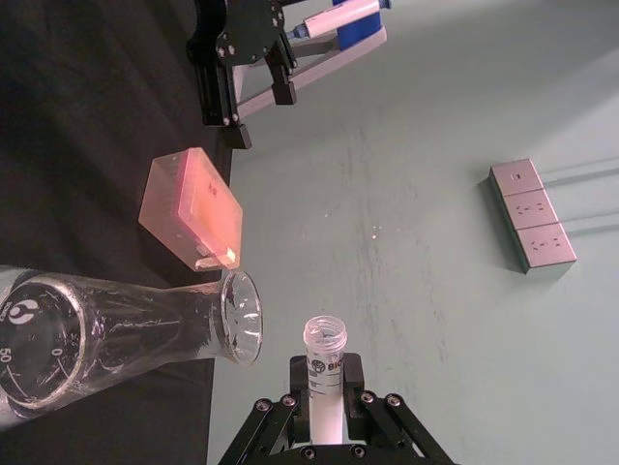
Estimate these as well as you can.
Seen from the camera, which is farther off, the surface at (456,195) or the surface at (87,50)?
The surface at (456,195).
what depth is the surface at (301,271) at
Approx. 86.7 cm.
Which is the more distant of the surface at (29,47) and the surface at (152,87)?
The surface at (152,87).
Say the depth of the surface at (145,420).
Approx. 32.0 cm.
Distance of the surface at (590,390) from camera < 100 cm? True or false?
True.
